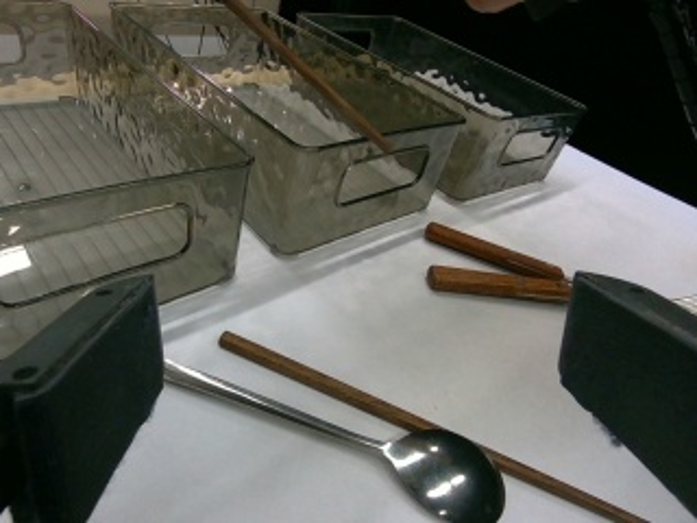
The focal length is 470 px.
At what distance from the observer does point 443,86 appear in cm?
55.1

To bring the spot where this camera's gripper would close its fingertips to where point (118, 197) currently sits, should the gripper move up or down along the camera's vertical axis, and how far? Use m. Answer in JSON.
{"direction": "up", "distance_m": 0.033}

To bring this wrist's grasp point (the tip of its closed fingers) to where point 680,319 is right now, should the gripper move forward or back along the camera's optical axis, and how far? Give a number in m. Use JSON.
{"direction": "back", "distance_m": 0.038}

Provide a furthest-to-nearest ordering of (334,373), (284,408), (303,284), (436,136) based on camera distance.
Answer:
(436,136), (303,284), (334,373), (284,408)

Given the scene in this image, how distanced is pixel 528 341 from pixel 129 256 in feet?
0.776

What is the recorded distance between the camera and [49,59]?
358mm

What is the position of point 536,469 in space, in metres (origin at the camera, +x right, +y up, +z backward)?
(0.084, -0.093, -0.214)

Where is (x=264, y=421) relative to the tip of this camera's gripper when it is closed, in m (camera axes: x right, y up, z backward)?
(-0.040, -0.062, -0.089)

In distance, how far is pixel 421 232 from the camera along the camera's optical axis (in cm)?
35.6

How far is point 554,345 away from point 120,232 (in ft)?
0.872

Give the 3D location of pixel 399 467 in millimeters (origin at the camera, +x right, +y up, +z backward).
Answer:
(21, -87, -201)

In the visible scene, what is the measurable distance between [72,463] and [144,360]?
0.024 meters

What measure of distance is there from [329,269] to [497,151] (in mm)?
183

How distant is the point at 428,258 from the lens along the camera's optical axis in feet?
1.086

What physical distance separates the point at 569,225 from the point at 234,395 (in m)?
0.337

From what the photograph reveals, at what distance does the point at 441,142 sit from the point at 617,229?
215 millimetres

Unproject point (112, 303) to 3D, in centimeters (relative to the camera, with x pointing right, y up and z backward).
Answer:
(-3.9, -0.7, -7.7)

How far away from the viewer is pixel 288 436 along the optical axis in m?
0.200

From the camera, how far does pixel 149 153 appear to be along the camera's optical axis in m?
0.308

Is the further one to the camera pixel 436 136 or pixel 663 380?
pixel 436 136

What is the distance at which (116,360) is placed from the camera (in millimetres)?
73

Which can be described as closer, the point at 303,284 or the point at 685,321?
the point at 685,321

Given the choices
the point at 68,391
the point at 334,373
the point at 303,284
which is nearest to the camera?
the point at 68,391

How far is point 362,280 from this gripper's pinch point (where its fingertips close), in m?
0.182

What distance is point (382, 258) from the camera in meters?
0.318

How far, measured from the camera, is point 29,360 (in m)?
0.060

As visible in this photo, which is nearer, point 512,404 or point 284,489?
point 284,489
